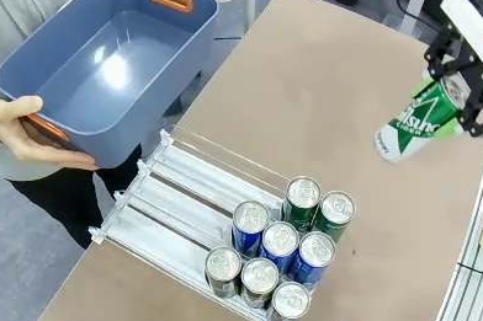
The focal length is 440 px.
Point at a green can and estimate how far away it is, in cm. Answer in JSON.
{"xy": [335, 209], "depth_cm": 61.6}
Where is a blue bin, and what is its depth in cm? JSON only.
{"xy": [122, 49], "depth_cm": 64.8}
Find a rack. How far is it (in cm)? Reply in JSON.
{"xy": [171, 215], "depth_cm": 77.7}
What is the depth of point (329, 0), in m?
2.268
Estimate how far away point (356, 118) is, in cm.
84.6
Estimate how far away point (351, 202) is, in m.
0.623
